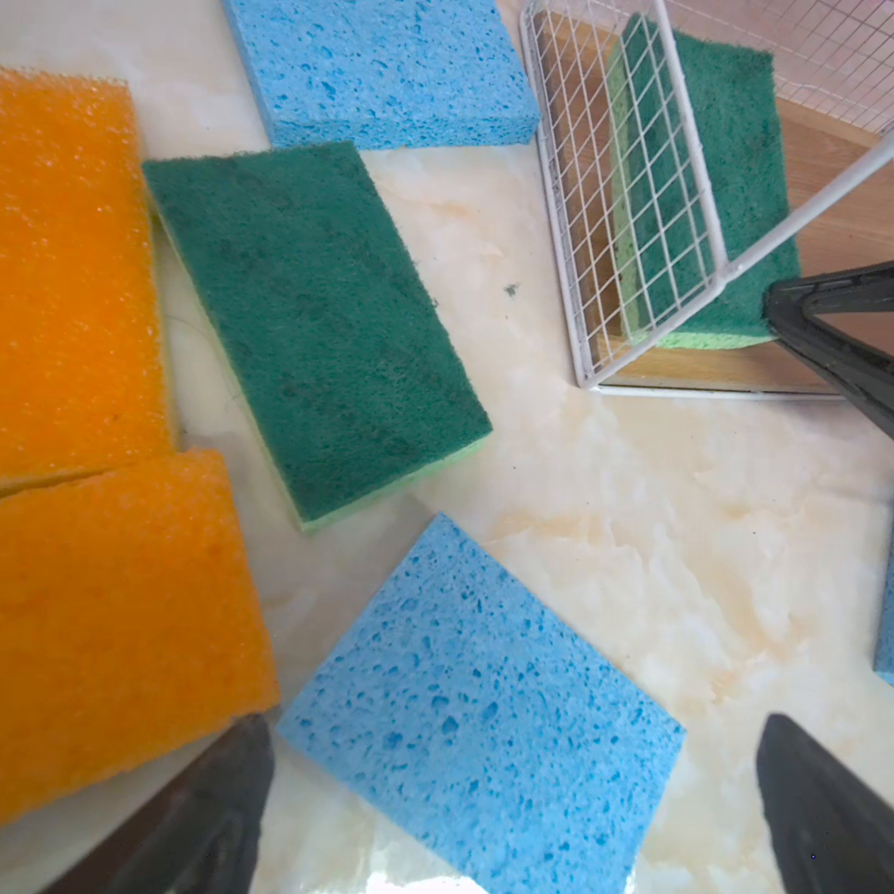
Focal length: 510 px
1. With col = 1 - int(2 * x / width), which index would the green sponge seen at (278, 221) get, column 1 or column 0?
Column 1.
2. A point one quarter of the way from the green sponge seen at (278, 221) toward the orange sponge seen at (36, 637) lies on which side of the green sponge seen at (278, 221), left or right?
Left.
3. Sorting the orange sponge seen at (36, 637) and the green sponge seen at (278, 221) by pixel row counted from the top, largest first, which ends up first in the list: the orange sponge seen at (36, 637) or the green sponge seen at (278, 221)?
The orange sponge.
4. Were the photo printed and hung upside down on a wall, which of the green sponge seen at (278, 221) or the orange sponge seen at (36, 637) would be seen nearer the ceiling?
The orange sponge.
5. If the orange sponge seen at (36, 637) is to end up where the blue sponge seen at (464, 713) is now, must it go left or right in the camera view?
Right.
